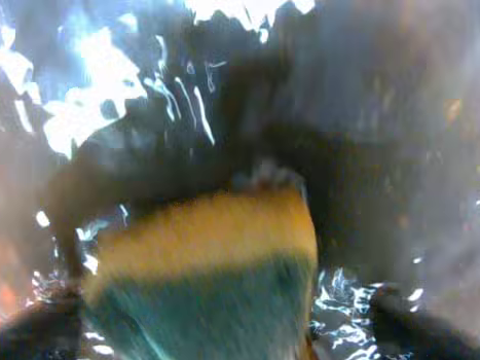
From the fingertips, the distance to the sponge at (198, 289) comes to 0.027 m.
